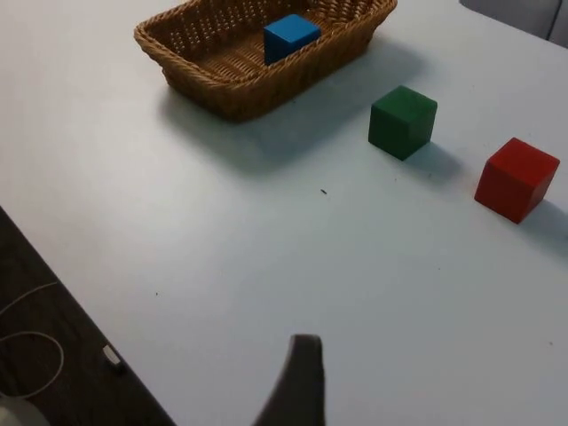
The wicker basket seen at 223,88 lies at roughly 55.9 cm from the camera.
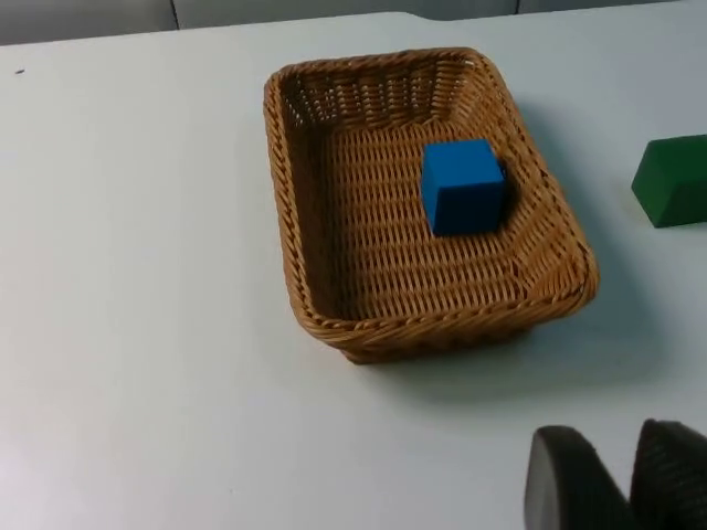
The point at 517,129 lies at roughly 52.8 cm from the camera.
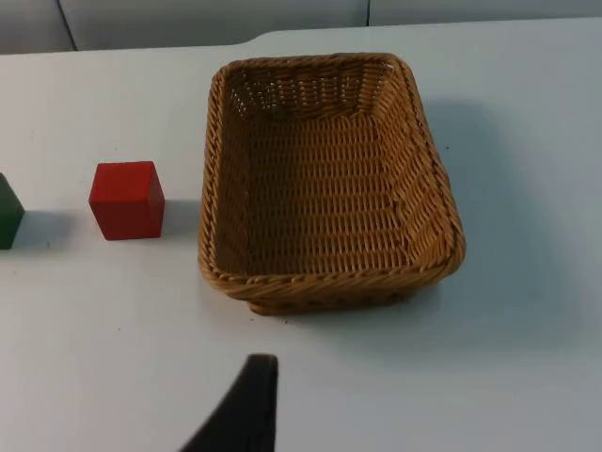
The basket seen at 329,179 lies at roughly 55.7 cm from the camera.
